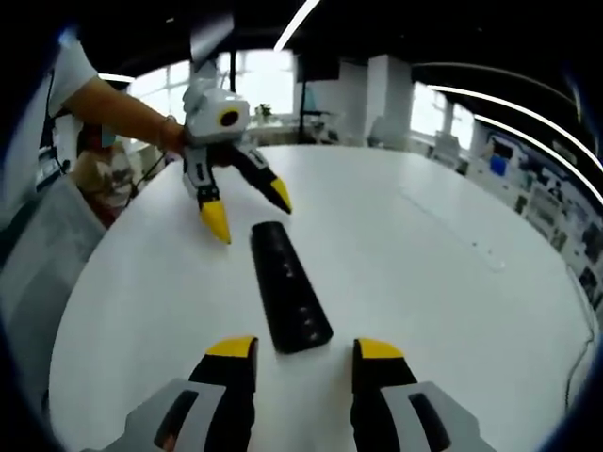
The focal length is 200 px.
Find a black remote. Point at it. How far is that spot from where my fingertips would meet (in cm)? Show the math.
Where the fingertips would meet: at (320, 323), depth ≈ 12.8 cm
Black remote: at (298, 324), depth ≈ 12.9 cm
Ahead = object depth − fingertip depth = 12.9 − 12.8 = 0.1 cm
Right of the fingertips ≈ -1.5 cm
Down from the fingertips ≈ 0.1 cm
Straight-line distance = √(ahead² + right² + down²) = √(0.1² + (-1.5)² + 0.1²) = 1.5 cm
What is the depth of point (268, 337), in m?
0.132
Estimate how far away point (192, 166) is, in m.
0.195
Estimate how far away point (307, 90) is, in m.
1.457
